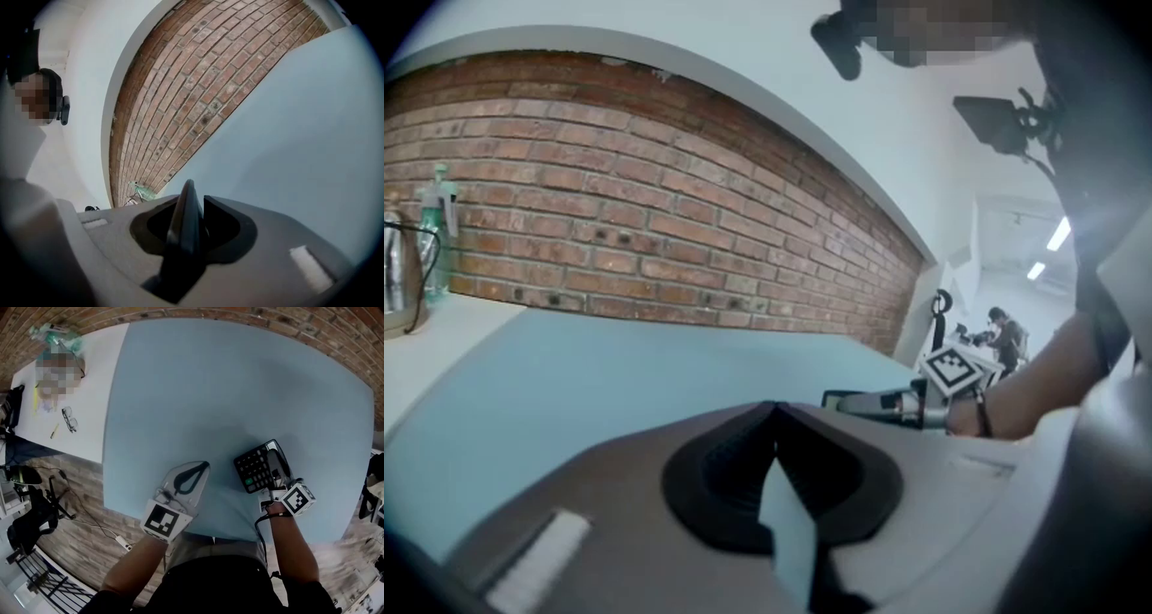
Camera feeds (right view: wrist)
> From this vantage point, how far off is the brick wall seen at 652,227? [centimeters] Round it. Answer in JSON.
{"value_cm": 44}
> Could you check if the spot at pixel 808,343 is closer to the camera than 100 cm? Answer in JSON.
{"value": true}
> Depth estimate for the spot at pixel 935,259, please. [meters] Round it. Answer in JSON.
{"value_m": 1.21}
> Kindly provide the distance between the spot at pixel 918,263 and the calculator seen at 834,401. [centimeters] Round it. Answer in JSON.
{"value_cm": 161}
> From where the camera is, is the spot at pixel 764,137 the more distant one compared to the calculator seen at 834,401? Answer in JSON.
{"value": true}
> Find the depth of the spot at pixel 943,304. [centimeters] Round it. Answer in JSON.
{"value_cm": 116}
